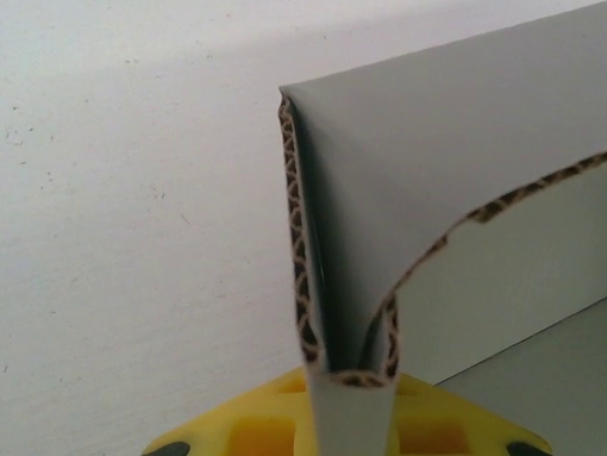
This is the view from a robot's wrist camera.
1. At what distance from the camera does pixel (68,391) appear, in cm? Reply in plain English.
From the lens, pixel (68,391) is about 13.2cm away.
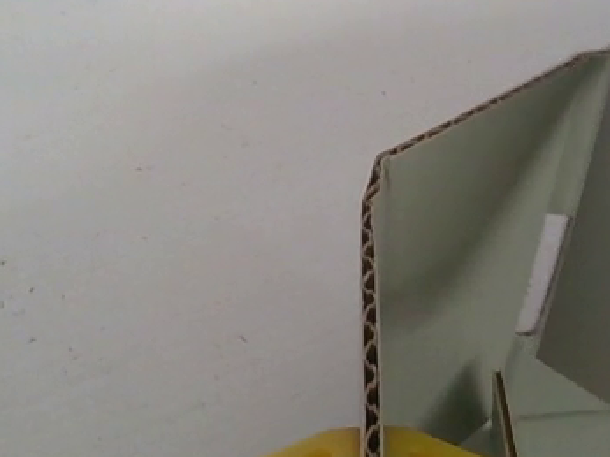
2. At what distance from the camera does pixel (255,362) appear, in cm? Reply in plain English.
From the lens, pixel (255,362) is about 16.4cm away.
